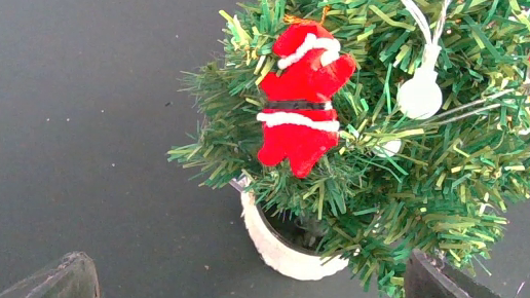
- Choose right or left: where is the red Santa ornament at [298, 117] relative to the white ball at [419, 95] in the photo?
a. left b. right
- a
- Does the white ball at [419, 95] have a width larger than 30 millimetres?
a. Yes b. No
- b
